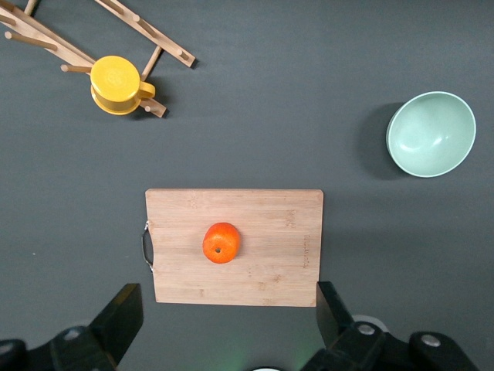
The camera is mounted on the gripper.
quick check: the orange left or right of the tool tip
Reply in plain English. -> Left.
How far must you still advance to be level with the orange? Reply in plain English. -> 35.0 cm from the fingertips.
